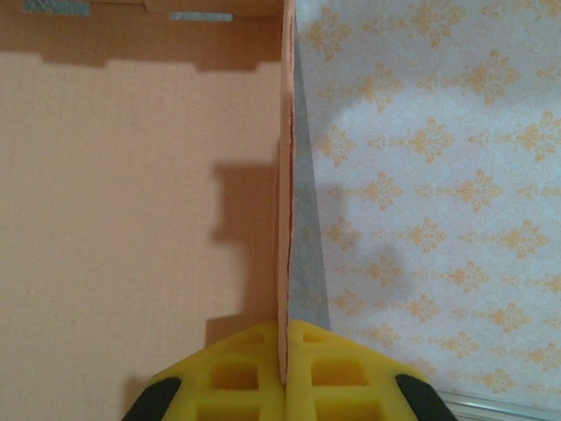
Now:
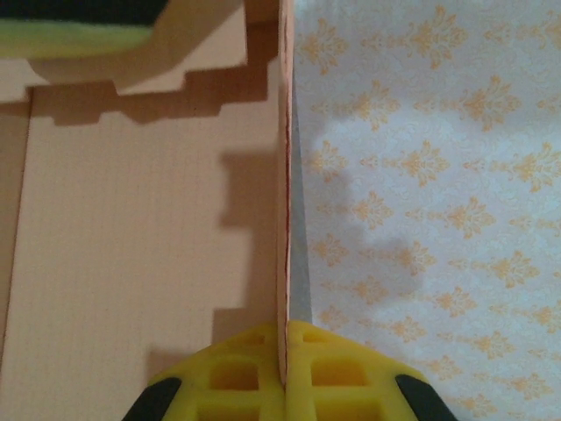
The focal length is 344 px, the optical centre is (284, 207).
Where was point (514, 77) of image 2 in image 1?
[513, 49]
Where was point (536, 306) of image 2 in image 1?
[548, 274]
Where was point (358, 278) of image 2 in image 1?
[372, 260]
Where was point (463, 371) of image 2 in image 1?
[480, 346]
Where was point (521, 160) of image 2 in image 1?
[524, 129]
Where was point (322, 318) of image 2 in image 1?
[338, 303]
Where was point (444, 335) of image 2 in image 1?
[460, 311]
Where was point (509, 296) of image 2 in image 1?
[521, 266]
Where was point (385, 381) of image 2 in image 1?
on the gripper
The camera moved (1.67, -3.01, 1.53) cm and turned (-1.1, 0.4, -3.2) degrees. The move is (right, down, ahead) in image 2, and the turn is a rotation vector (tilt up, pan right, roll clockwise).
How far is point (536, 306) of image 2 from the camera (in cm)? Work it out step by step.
Match in image 1: (548, 274)
Lens distortion: small
With the camera's turn undone = (548, 274) rotated by (1.1, -0.4, 3.2) degrees = (539, 281)
Parallax in y = 281 - 306 = -25 px
Pixels from centre = 281 - 207 = 74 px
Depth = (focal length * move down - pixels from centre * move ahead) / parallax = (344 * (-3.01) - 74 * 1.53) / (-25) = (-1035.44 - 113.22) / (-25) = -1148.66 / (-25) = 45.9 cm
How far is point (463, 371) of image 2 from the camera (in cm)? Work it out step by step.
Match in image 1: (480, 346)
Lens distortion: small
With the camera's turn undone = (480, 346) rotated by (1.1, -0.4, 3.2) degrees = (468, 348)
Parallax in y = 348 - 371 = -23 px
Pixels from centre = 348 - 207 = 141 px
Depth = (focal length * move down - pixels from centre * move ahead) / parallax = (344 * (-3.01) - 141 * 1.53) / (-23) = (-1035.44 - 215.73) / (-23) = -1251.17 / (-23) = 54.4 cm
